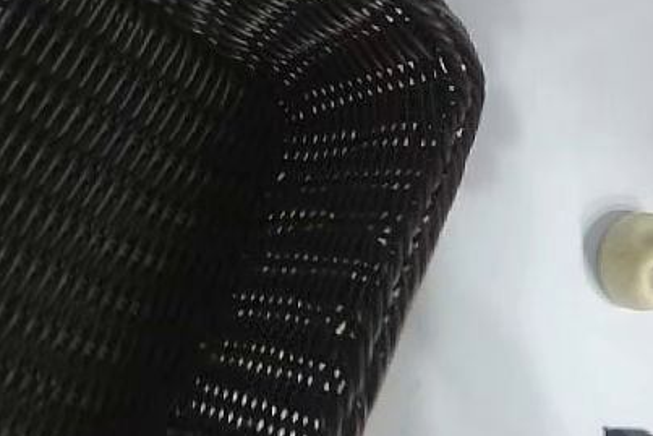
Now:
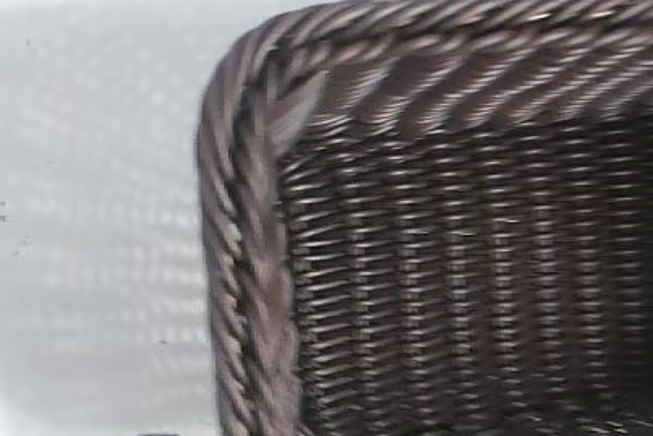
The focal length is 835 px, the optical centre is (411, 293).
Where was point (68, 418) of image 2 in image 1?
out of view
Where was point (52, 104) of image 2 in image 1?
out of view
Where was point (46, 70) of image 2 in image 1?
out of view
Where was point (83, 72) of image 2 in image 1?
out of view
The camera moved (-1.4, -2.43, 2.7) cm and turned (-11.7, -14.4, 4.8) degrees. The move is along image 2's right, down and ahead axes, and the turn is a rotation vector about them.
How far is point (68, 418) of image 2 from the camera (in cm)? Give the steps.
In image 1: out of view, so can't triangulate
Depth by eye: about 28.9 cm
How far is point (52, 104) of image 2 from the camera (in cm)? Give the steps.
In image 1: out of view, so can't triangulate
Depth by eye: about 27.0 cm
